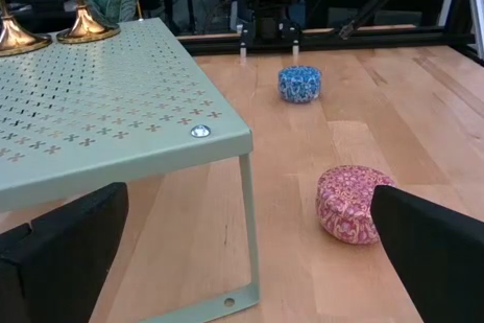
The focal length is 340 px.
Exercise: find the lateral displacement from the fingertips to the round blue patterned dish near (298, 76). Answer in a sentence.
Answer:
The sideways correction needed to align the end effector with the round blue patterned dish near (298, 76) is 10.7cm right.
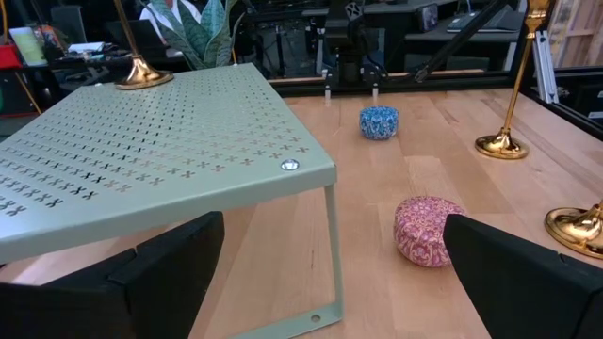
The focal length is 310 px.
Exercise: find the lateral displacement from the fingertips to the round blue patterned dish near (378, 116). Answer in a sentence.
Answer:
The sideways correction needed to align the end effector with the round blue patterned dish near (378, 116) is 10.7cm right.
